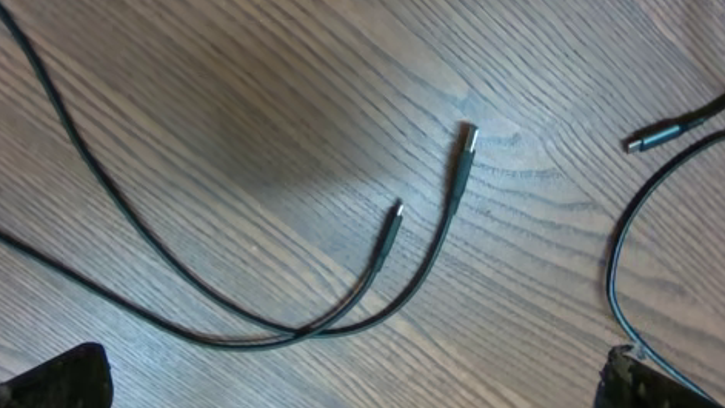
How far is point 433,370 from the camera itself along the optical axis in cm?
31.0

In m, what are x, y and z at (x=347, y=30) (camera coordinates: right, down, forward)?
(-0.008, -0.090, 0.258)

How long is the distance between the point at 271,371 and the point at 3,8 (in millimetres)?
243

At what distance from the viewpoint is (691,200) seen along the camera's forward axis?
0.290 metres

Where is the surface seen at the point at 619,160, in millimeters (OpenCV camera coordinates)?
(145, -24, 282)

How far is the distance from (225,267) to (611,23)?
0.249m

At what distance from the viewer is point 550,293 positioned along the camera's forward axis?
0.300 meters

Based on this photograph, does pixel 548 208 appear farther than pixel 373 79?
Yes

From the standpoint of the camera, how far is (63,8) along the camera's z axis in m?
0.248

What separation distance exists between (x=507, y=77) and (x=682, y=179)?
121mm

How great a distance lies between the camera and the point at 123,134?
26.5 cm

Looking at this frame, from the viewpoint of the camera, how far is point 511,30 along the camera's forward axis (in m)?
0.261

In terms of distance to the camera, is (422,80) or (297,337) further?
(297,337)

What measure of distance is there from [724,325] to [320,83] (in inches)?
11.39

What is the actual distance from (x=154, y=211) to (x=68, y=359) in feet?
0.671

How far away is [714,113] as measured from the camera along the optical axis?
27.4cm

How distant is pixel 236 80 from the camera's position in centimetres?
26.1

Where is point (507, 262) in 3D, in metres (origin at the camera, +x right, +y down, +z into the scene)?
(0.085, 0.034, 0.294)

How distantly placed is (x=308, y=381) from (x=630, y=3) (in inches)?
11.01

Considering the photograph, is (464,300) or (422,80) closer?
(422,80)

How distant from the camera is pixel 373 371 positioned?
1.010ft
